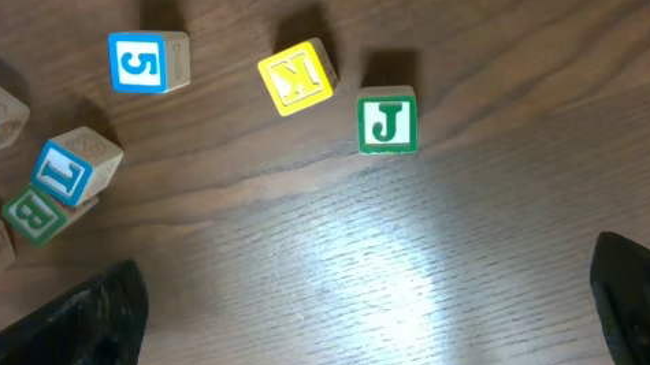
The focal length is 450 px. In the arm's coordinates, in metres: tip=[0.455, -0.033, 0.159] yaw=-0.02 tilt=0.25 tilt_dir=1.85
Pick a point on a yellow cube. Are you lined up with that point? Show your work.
Yellow cube: pixel (299, 75)
Going straight down, the gripper lands at: (375, 140)
Offset right in the image: about -0.039 m
Offset up in the image: about 0.032 m
Image right, in the arm's axes = (cos(yaw), sin(yaw)) = (cos(-0.02), sin(-0.02)) = (1.000, -0.020)
Image up, in the arm's axes = (-sin(yaw), cos(yaw)) = (0.020, 1.000)
Move = offset right * image right + offset up * image up = -0.039 * (1.000, -0.020) + 0.032 * (0.020, 1.000) = (-0.038, 0.033) m
Target = tip + move = (0.455, -0.033) + (-0.038, 0.033) = (0.417, 0.000) m
Distance to move = sqrt((-0.038)^2 + 0.033^2) = 0.050 m
Lined up (within 0.02 m)? 0.050 >= 0.02, so no
